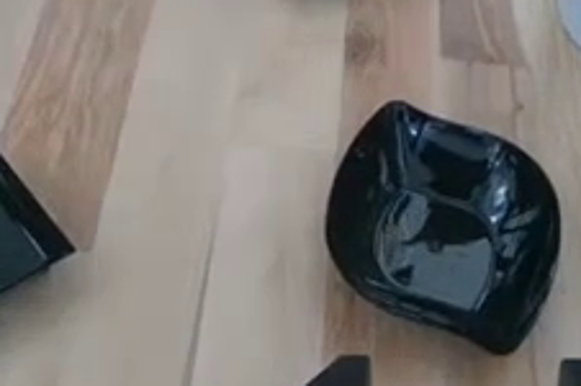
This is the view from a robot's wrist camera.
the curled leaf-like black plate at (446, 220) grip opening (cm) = 8.4
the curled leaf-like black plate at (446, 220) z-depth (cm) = 30.9
